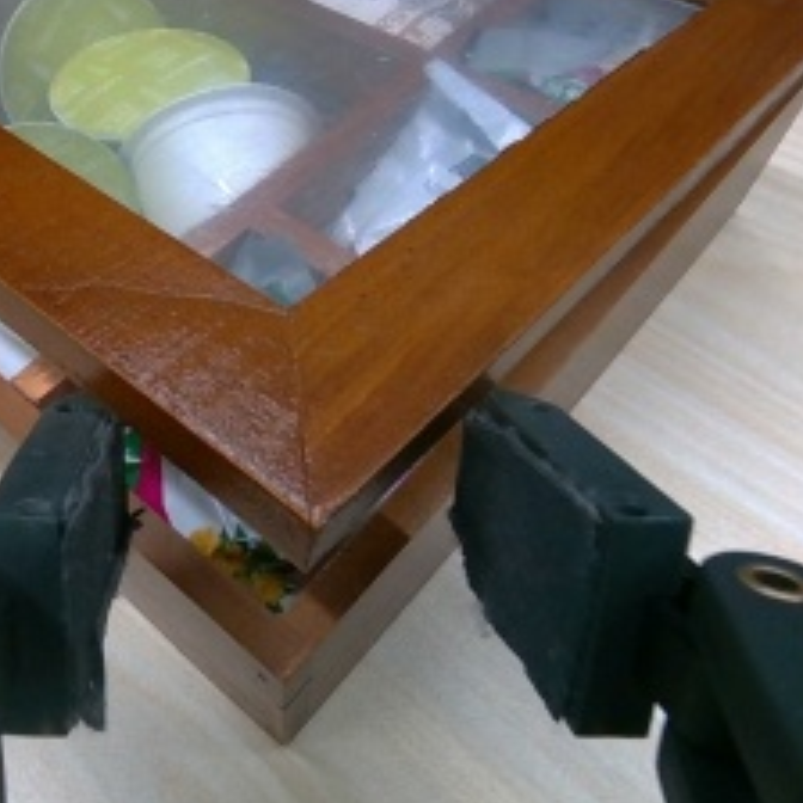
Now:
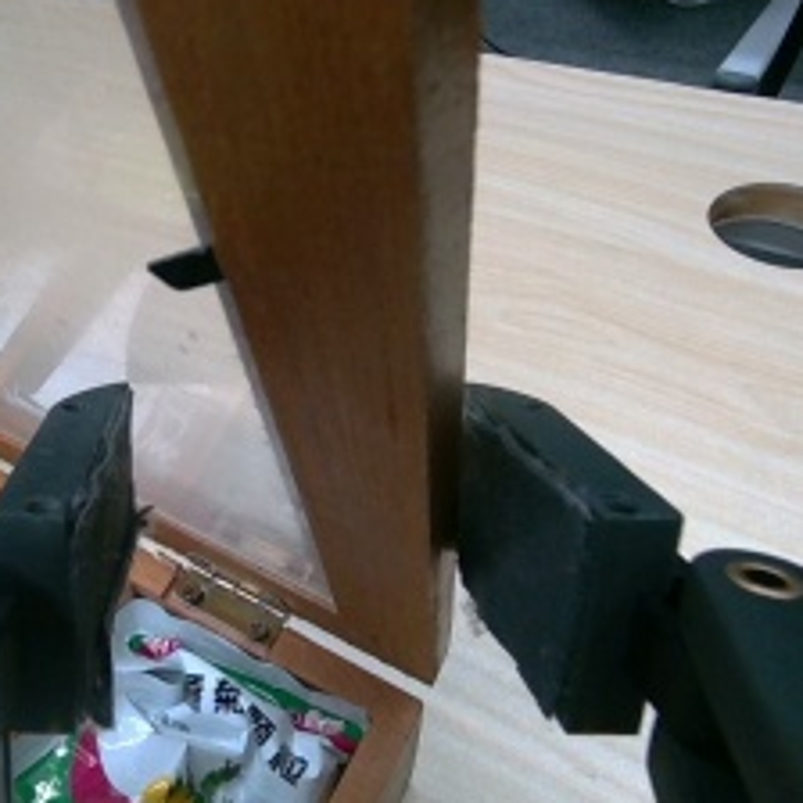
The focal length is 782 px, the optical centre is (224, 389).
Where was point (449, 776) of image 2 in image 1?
[770, 212]
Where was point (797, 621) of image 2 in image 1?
on the gripper
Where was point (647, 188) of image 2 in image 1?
out of view
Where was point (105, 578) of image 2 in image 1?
on the gripper
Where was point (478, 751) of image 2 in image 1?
[796, 201]
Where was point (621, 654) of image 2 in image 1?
on the gripper
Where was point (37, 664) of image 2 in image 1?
on the gripper
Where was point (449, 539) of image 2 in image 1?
on the gripper
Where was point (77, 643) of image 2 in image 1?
on the gripper
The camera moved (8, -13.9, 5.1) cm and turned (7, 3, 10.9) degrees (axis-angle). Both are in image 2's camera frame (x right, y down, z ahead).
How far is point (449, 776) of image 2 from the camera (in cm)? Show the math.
In image 1: (770, 212)
Lens distortion: small
Without the rotation = (770, 212) rotated by (-7, -3, -10.9) degrees = (667, 224)
Shift in y = 224 - 776 = -552 px
Pixels from centre = 224 - 389 = -165 px
Depth = (focal length * move down - pixels from centre * move ahead) / shift = (782 * (-13.9) - (-165) * 5.1) / (-552) = (-10869.8 - (-841.5)) / (-552) = -10028.3 / (-552) = 18.2 cm
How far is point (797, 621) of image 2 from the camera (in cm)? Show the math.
In image 1: it moves with the camera, so can't triangulate
Estimated depth ≈ 5.8 cm
